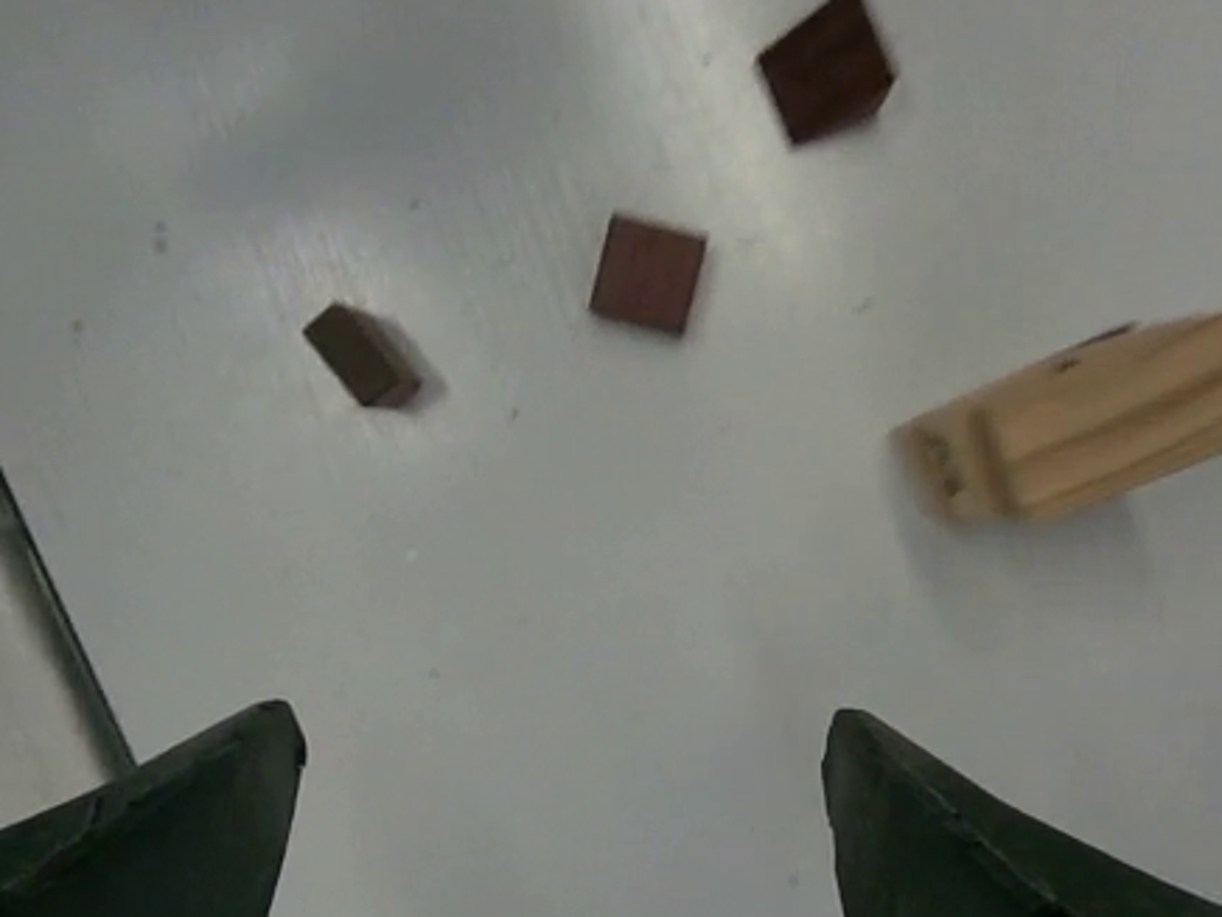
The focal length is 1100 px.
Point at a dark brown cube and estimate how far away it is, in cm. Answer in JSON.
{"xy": [828, 68], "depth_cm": 30.9}
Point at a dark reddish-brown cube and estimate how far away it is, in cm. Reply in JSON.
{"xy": [646, 284], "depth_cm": 32.4}
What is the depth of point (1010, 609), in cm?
34.2
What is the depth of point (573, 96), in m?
0.331
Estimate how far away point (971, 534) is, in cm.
33.9
